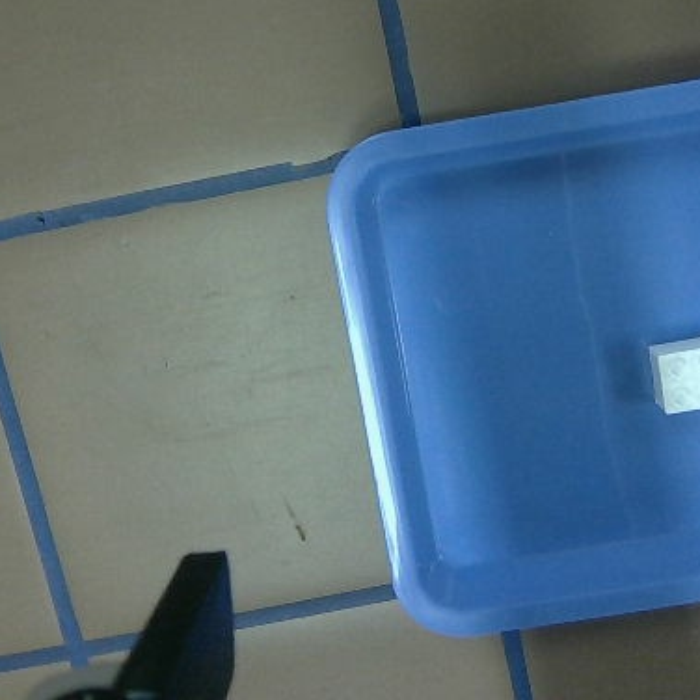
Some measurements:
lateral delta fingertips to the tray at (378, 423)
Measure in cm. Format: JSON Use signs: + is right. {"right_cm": -3.6}
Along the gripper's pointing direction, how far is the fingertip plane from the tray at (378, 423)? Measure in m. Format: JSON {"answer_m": 0.274}
